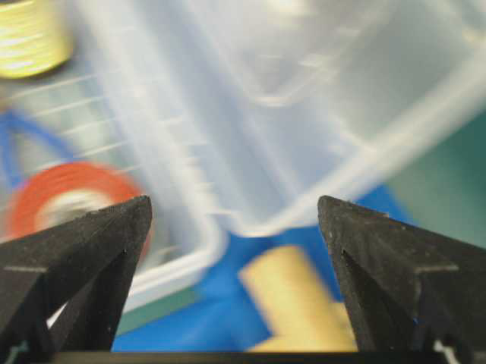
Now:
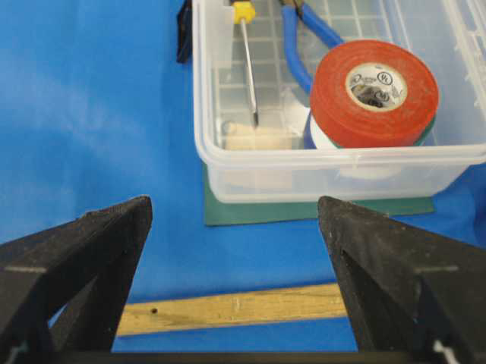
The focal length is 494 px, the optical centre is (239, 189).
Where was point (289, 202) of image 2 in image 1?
hidden
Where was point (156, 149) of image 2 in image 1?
out of view
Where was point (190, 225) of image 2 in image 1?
out of view
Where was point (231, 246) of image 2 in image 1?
out of view
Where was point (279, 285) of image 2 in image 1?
out of view
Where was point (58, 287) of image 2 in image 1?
on the gripper
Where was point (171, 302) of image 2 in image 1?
out of view
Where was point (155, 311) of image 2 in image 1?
out of view
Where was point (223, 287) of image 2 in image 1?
out of view
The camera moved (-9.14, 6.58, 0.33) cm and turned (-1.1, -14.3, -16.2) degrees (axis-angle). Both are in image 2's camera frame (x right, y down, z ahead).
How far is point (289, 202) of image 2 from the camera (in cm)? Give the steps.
In image 1: hidden, so can't triangulate
Depth ~ 34.7 cm
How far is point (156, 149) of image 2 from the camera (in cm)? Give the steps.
In image 1: out of view, so can't triangulate
Depth ~ 36.7 cm
